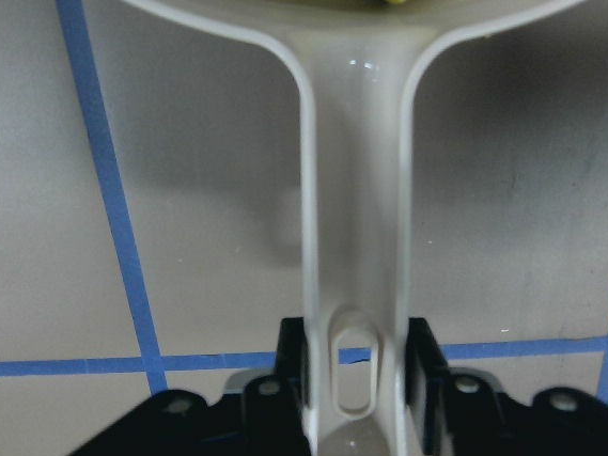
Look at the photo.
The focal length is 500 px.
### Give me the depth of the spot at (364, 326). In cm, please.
Approximately 14.5 cm.

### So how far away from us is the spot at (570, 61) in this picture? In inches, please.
Approximately 7.5 in.

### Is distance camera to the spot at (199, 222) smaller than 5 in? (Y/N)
N.

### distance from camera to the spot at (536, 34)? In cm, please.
Approximately 18.7 cm.

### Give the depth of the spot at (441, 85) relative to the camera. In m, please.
Approximately 0.196 m.

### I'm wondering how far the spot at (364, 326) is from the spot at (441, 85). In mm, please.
Approximately 106 mm.

